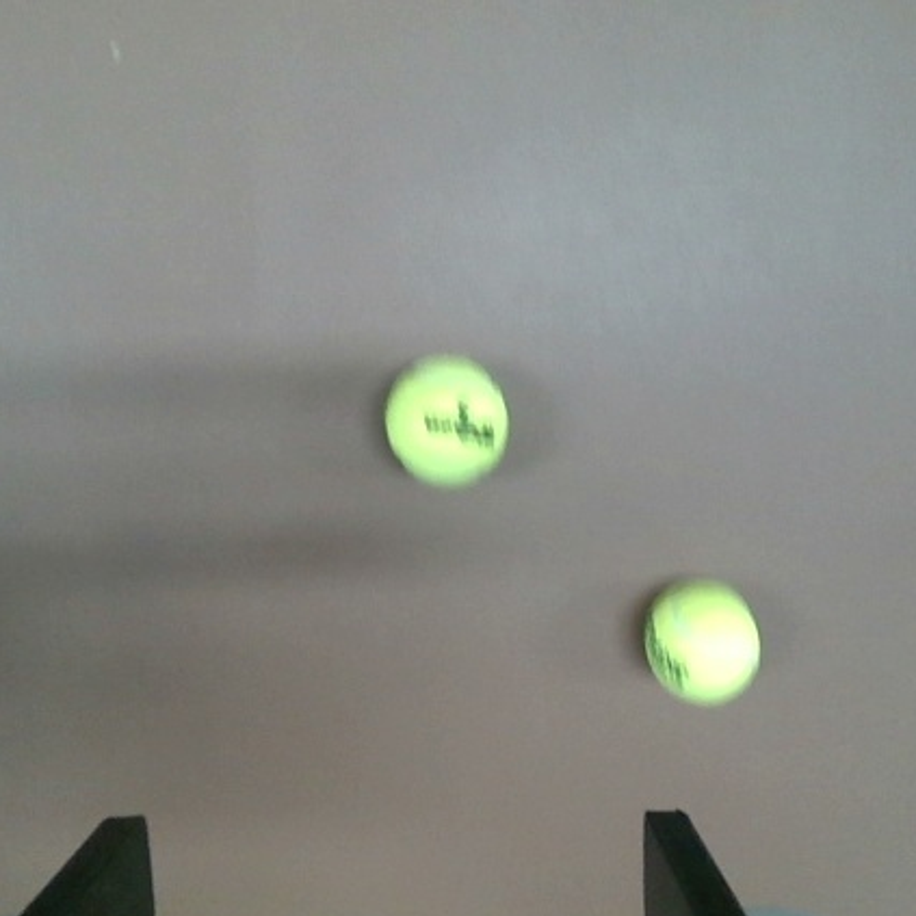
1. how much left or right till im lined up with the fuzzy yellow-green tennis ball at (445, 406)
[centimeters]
right: 1
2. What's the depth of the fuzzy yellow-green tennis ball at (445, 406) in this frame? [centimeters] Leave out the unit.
45
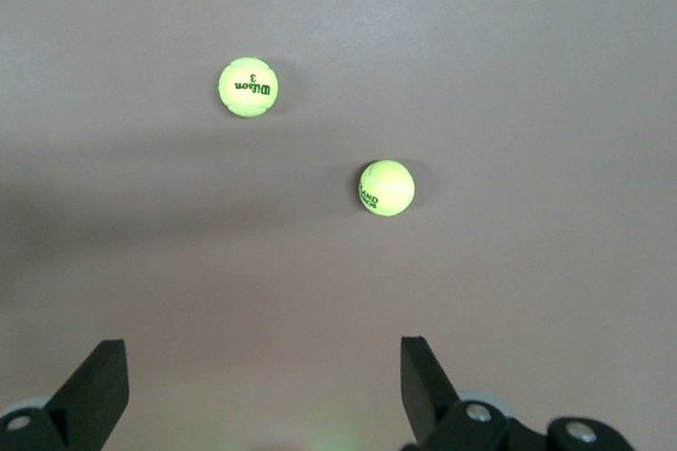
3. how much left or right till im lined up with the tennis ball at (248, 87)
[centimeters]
left: 4
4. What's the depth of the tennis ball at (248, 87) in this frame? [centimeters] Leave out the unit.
52
